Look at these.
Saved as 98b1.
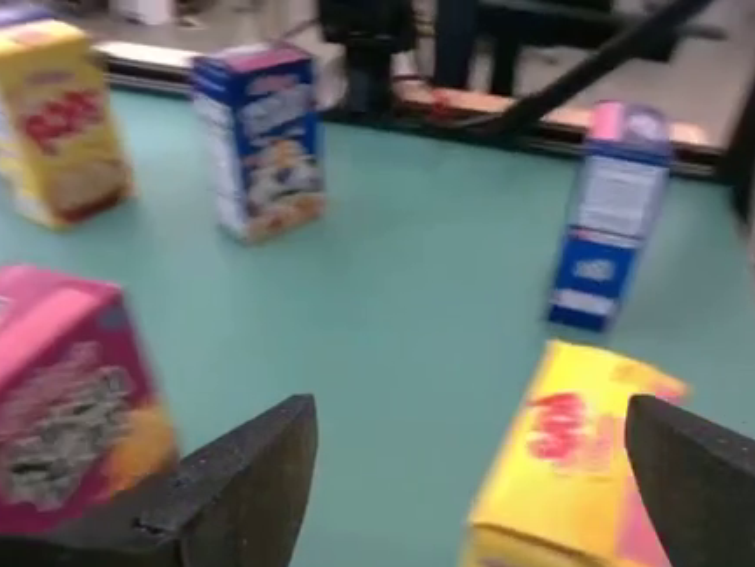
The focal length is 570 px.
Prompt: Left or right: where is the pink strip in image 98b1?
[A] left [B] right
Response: A

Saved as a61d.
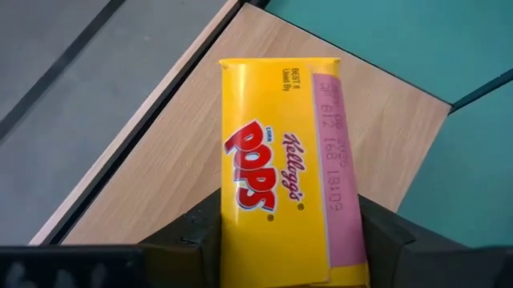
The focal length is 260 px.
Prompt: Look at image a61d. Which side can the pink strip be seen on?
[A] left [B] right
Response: B

